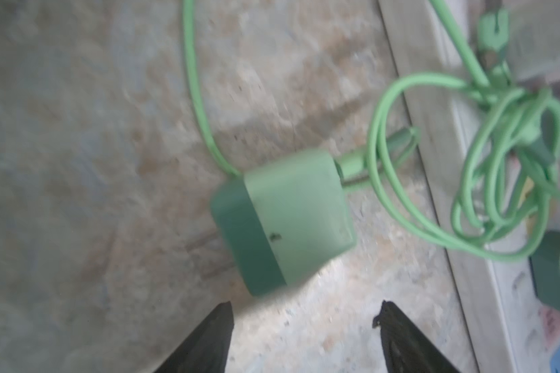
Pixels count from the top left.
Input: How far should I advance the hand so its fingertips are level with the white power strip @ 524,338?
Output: 0.8 inches.
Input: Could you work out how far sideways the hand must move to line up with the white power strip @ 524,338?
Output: 5.3 inches to the right.
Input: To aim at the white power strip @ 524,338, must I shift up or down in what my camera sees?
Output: Down.
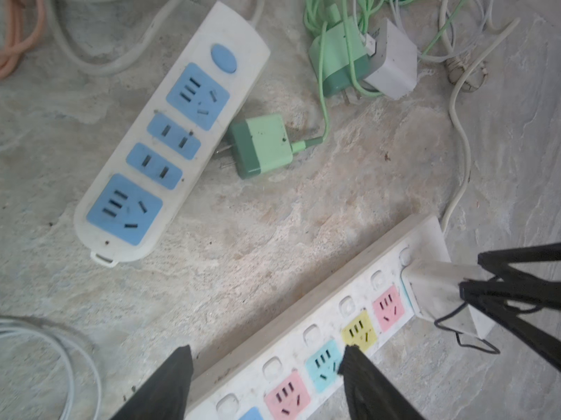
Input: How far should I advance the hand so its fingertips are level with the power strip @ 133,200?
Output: 3.2 inches.
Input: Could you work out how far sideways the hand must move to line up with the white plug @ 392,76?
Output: 4.7 inches to the right.
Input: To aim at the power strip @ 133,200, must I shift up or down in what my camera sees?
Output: Up.
